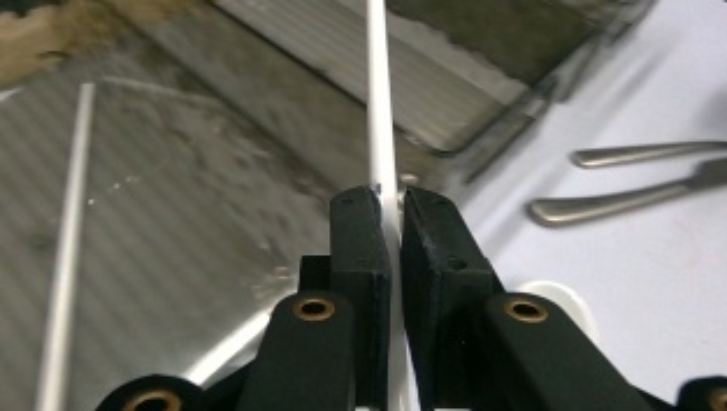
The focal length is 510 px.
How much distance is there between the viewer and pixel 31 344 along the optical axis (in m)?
0.200

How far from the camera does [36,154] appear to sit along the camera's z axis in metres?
0.256

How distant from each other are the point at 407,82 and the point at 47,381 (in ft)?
0.856

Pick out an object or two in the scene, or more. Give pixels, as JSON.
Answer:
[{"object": "chopstick", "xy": [375, 82]}]

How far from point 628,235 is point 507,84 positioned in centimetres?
12.8

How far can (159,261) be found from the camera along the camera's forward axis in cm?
23.0

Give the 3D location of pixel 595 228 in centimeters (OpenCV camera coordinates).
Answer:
(12.9, 1.3, 28.5)

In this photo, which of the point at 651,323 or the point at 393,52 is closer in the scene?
the point at 651,323

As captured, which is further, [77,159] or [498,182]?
[498,182]

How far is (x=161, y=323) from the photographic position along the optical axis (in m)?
0.213

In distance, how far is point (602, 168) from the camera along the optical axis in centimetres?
31.6

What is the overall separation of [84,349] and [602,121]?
0.332m

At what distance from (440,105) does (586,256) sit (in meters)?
0.129

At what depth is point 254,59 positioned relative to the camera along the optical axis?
23.6 cm

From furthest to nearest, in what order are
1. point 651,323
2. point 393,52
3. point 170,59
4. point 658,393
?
point 393,52
point 651,323
point 658,393
point 170,59

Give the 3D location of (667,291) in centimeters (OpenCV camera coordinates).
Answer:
(15.8, 4.5, 26.7)

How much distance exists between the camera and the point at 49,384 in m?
0.189

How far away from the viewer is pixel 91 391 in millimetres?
192
